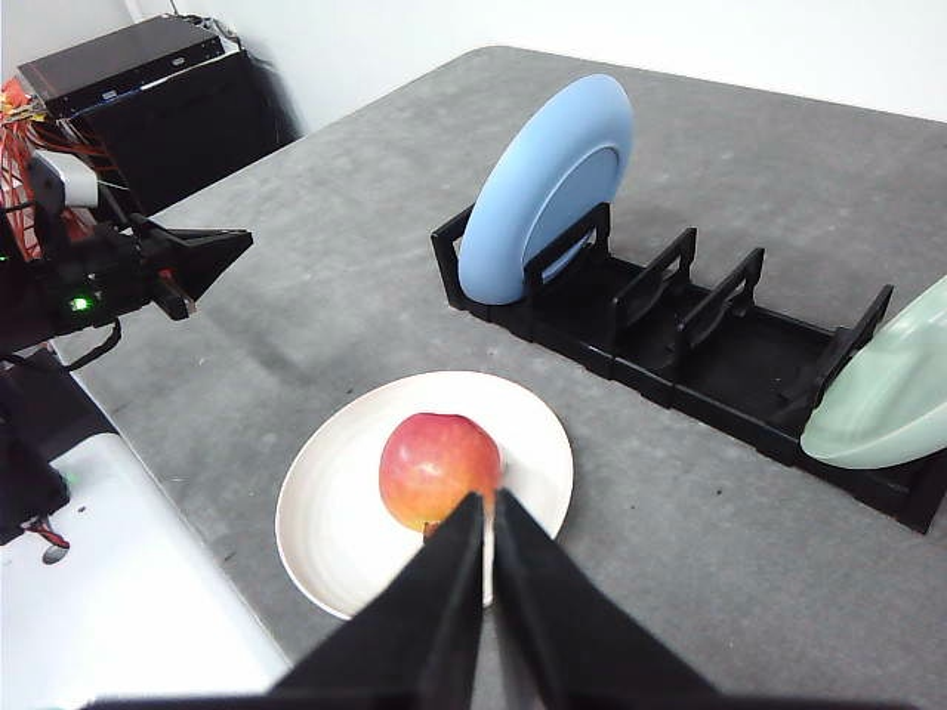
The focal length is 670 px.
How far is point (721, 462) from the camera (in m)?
0.448
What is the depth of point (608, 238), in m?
0.595
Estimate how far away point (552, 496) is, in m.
0.437
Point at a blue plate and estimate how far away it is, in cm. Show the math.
Position in the image: (564, 163)
Endpoints: (460, 277), (627, 99)
Span in pixels = √((627 − 460)² + (277 − 99)²) = 244 px
Physical span ≈ 18.2 cm
Distance from the camera = focal length × physical span / span in pixels = 670 × 18.2 / 244 = 50.0 cm
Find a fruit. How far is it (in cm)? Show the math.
Position in the image: (438, 457)
Endpoints: (381, 492), (492, 441)
Span in pixels = √((492 − 381)² + (492 − 441)²) = 122 px
Physical span ≈ 7.5 cm
Distance from the camera = focal length × physical span / span in pixels = 670 × 7.5 / 122 = 41.2 cm
